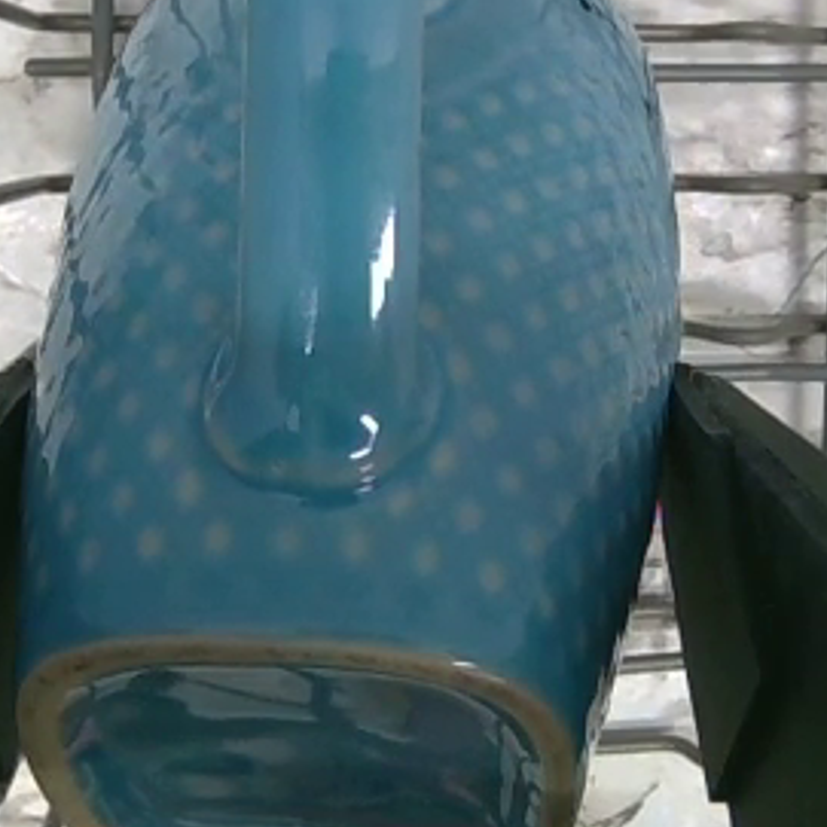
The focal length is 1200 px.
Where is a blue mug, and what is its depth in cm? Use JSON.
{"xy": [361, 343], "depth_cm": 9.6}
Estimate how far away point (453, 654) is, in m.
0.095
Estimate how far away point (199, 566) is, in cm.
9.5
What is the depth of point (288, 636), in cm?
9.3
